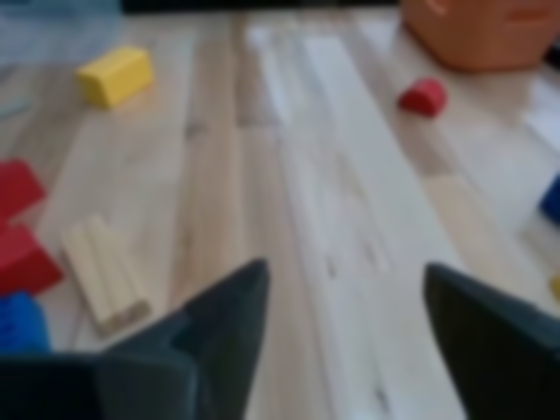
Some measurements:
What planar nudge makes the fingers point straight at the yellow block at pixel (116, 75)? left by 0.186 m; up by 0.052 m
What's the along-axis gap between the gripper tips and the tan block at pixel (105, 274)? 0.084 m
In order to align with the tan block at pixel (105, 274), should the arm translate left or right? left
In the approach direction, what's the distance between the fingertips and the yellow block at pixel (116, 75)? 0.259 m
